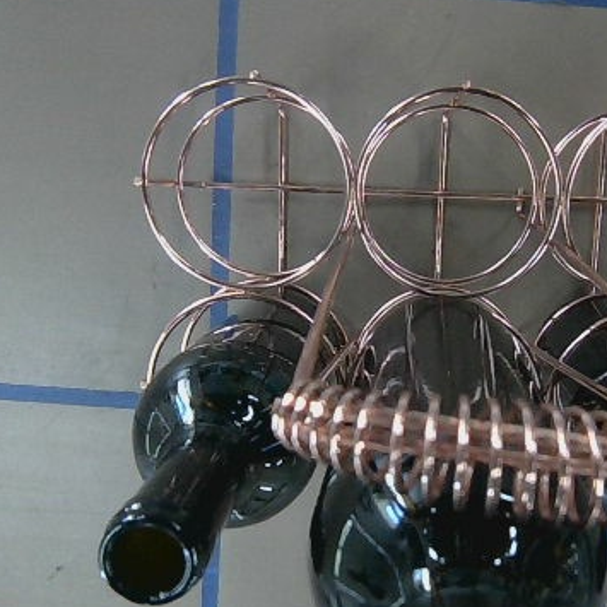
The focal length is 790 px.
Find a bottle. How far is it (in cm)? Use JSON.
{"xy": [214, 467], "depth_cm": 23.9}
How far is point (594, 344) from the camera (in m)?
0.35
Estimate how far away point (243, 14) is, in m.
0.42
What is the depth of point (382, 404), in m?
0.14
